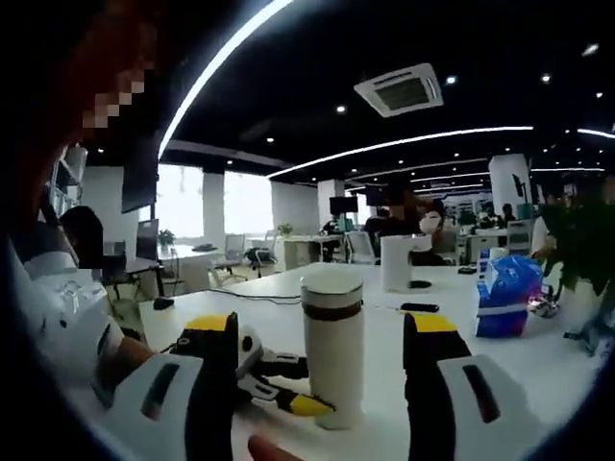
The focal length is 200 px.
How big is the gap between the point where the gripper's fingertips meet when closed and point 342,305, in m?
0.039

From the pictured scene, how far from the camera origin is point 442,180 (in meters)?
5.246

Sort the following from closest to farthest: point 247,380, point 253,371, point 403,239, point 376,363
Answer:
point 247,380 < point 253,371 < point 376,363 < point 403,239

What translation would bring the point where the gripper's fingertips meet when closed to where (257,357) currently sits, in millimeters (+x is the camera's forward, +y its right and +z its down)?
(107, -98, 136)

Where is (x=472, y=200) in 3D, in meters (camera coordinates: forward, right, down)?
(4.542, 4.413, -0.677)

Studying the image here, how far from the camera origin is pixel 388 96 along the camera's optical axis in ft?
7.234

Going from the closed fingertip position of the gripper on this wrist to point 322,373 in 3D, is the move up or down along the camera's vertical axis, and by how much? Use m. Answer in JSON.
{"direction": "down", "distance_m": 0.100}

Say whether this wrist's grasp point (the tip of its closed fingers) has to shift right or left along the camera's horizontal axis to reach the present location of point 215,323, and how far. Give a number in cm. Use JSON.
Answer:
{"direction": "left", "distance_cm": 6.3}

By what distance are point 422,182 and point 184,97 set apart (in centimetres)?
614.3

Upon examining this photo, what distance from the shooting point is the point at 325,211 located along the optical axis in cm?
604.4

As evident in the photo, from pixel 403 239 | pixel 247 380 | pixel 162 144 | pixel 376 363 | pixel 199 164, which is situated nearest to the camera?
pixel 247 380

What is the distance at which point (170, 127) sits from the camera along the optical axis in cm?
225.4

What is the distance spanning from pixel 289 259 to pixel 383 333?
3.948 meters

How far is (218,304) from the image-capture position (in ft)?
2.129

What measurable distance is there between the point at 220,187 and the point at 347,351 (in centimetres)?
577.0

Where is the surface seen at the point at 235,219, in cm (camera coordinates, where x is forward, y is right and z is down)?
(540.6, -231.1, -12.6)

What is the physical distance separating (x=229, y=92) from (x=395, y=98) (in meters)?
2.391

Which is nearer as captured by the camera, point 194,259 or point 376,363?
point 376,363

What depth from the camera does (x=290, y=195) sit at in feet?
20.283

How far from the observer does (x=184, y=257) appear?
2.010m

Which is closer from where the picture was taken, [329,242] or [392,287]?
[392,287]

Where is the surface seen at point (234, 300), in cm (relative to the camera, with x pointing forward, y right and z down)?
(70.9, -32.5, 30.0)

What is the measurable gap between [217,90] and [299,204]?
433.7 cm

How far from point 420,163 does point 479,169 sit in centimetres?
203.1

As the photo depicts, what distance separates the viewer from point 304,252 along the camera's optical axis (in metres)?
4.456

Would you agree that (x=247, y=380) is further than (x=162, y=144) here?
No

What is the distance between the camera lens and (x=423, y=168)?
525.6 cm
